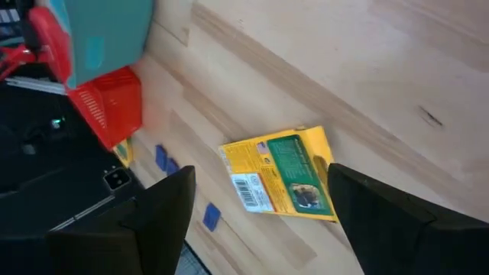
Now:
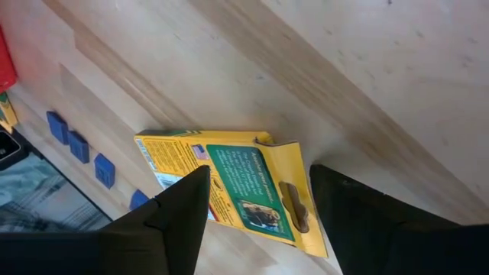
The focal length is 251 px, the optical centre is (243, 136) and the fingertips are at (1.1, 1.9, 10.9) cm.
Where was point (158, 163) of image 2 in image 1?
[233, 165]
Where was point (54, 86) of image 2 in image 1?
[165, 126]
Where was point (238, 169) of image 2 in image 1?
[287, 155]
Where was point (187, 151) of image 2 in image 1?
[254, 149]
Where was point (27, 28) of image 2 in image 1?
[156, 90]
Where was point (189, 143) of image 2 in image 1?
[255, 143]
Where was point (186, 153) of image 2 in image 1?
[253, 151]
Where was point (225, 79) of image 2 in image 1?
[266, 102]
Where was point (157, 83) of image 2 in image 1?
[228, 111]
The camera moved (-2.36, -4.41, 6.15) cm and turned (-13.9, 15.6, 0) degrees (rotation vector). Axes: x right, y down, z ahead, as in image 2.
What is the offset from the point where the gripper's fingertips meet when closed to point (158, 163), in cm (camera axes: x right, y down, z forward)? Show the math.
Match in image 1: (233, 165)
Lens distortion: small
Corrected for the turn = (233, 165) rotated by (13.9, -15.6, 0) degrees = (162, 103)
Parallax in y = 103 − 163 = -60 px
Pixels from centre = 103 − 136 = -33 px
Depth = (focal length × move down − pixels from centre × move ahead) / parallax = (251 × (-4.41) − (-33) × 6.15) / (-60) = (-1106.91 − (-202.95)) / (-60) = -903.96 / (-60) = 15.1 cm
Right of the camera = (x − centre x) × depth / focal length = (158 − 243) × 15.1 / 251 = -5.1 cm
Down from the camera = (y − centre y) × depth / focal length = (163 − 136) × 15.1 / 251 = 1.6 cm
Offset = (right, down, depth) − fingertips = (-5.1, 1.6, 15.1) − (1.1, 1.9, 10.9) = (-6.2, -0.3, 4.2) cm
Between the fingers? no
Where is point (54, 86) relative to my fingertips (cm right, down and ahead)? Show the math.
Match in image 1: (165, 126)
Lens distortion: small
Corrected for the turn = (165, 126) rotated by (13.9, -15.6, 0) degrees = (75, 57)
Parallax in y = 57 − 86 = -29 px
Pixels from centre = 57 − 136 = -79 px
Depth = (focal length × move down − pixels from centre × move ahead) / parallax = (251 × (-4.41) − (-79) × 6.15) / (-29) = (-1106.91 − (-485.85)) / (-29) = -621.06 / (-29) = 21.4 cm
Right of the camera ≈ -16.3 cm
Down from the camera ≈ -4.4 cm
Offset = (right, down, depth) − fingertips = (-16.3, -4.4, 21.4) − (1.1, 1.9, 10.9) = (-17.4, -6.3, 10.5) cm
Between the fingers? no
